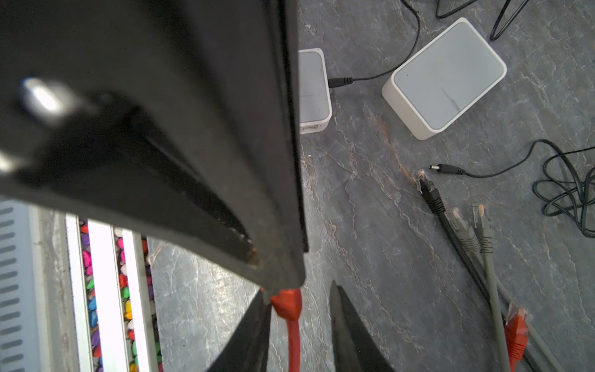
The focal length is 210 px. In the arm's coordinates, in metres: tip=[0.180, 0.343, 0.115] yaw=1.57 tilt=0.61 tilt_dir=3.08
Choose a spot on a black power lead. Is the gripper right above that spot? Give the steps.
Black power lead: pixel (370, 77)
Spot straight below the gripper: (298, 297)
Gap right in the image ≈ 0.079 m
Gap up in the image ≈ 0.162 m
Image right, in the arm's axes = (cos(yaw), sin(yaw)) = (cos(1.57), sin(1.57)) = (0.001, 1.000)
Image up, in the arm's axes = (-sin(yaw), cos(yaw)) = (-1.000, 0.001)
Move = gap right × image right + gap up × image up = 0.079 × (0.001, 1.000) + 0.162 × (-1.000, 0.001) = (-0.162, 0.079) m
New position = tip + move = (0.180, 0.343) + (-0.162, 0.079) = (0.018, 0.422) m
Distance to move = √((-0.162)² + 0.079²) = 0.180 m
Lined up (within 0.02 m)? 0.180 ≥ 0.02, so no
